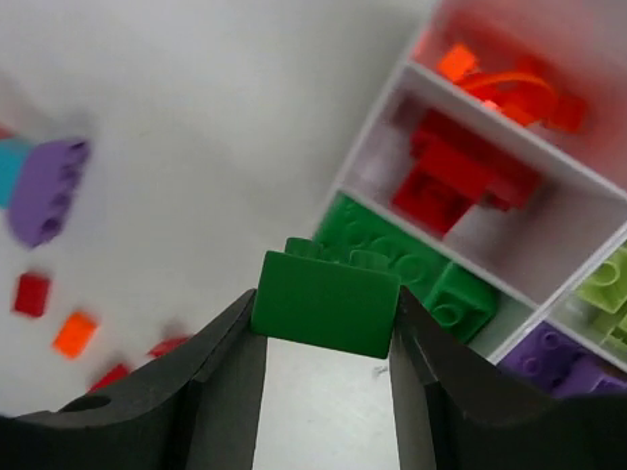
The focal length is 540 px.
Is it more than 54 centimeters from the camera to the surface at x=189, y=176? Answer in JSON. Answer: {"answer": false}
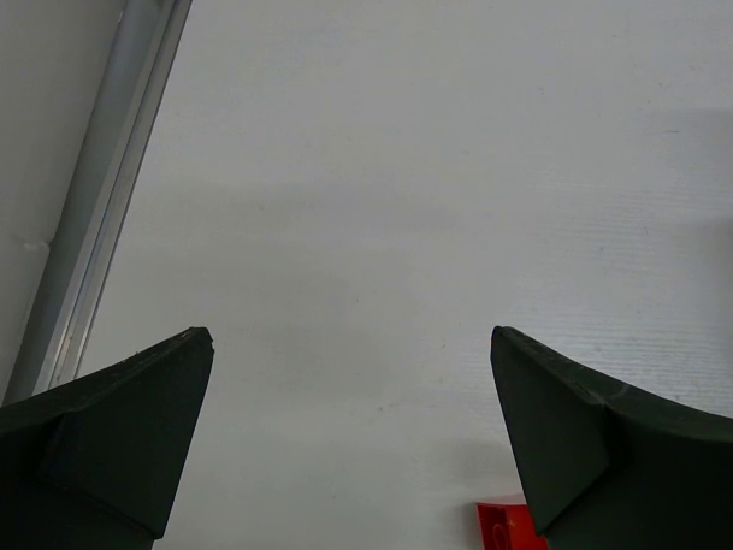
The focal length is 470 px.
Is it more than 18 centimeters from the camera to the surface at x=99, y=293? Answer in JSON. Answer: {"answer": true}
